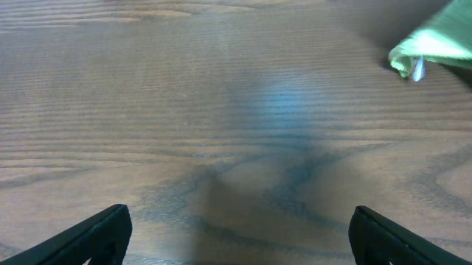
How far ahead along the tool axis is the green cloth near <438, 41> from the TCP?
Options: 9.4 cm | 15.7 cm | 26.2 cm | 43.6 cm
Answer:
15.7 cm
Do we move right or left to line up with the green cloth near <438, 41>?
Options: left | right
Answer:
right
